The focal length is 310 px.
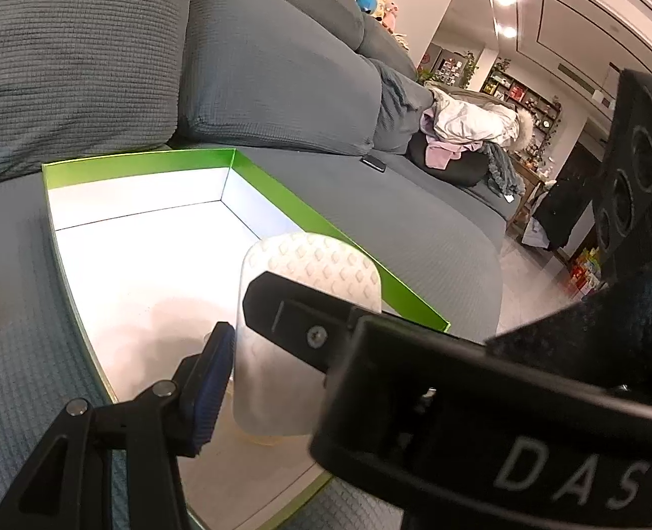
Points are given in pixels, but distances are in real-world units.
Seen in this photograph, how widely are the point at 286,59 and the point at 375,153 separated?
57.6cm

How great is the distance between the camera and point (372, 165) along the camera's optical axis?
2.657 feet

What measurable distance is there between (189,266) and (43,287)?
12.7cm

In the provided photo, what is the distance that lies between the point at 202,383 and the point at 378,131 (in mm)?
1085

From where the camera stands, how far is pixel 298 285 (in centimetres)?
8.0

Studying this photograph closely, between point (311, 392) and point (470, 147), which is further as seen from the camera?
point (470, 147)

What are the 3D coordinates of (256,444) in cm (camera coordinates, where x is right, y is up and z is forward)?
(-3.8, -10.6, 15.5)

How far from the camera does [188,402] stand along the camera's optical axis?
0.071 metres

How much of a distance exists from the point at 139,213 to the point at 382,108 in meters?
0.939

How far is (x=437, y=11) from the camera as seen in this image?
151.7cm

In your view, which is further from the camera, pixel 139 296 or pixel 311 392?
pixel 139 296

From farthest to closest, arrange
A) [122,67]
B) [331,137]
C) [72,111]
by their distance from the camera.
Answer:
[331,137] > [122,67] > [72,111]

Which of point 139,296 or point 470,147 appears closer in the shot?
point 139,296

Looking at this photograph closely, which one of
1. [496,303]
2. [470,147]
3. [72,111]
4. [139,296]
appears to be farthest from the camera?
[470,147]

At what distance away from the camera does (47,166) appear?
152mm

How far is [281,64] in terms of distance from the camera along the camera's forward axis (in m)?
0.485

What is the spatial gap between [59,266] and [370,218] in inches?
17.55

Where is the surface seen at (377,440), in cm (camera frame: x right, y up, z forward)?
(0.9, -2.9, 4.4)

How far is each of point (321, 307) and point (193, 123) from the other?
1.558 feet

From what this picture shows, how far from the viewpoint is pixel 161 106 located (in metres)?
0.349

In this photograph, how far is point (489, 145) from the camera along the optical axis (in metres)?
1.184

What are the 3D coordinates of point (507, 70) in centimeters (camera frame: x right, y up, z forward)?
(294.1, 295.7, 345.4)

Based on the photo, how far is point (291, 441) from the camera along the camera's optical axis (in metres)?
0.166
